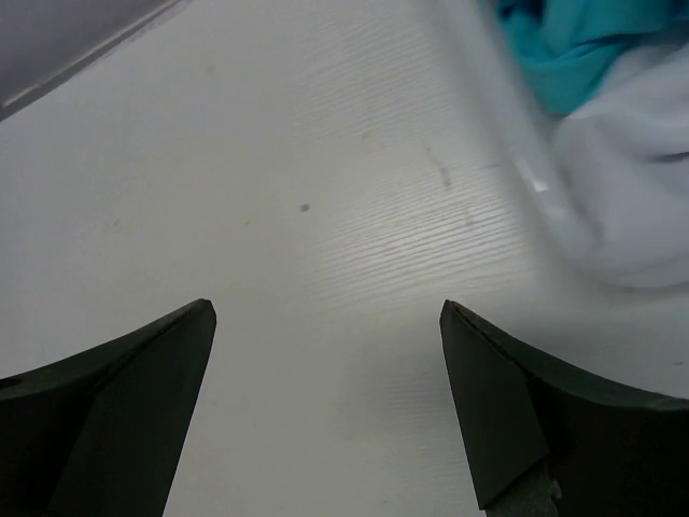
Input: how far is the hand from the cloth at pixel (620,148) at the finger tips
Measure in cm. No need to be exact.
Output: 19
